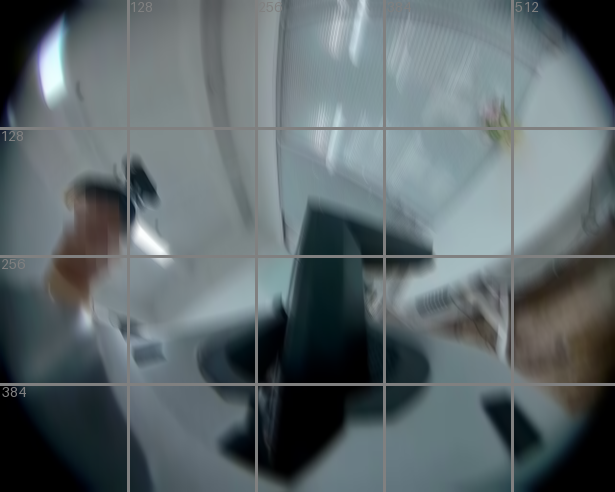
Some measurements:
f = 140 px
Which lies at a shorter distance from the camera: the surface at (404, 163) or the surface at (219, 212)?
the surface at (404, 163)
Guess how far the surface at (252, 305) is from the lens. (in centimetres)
220 centimetres
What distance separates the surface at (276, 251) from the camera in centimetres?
274 centimetres
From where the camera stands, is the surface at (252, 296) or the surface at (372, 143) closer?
the surface at (372, 143)
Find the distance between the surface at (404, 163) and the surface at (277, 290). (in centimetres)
236 centimetres
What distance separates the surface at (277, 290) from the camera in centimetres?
235 centimetres
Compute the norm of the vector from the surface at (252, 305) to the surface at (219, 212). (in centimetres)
174 centimetres
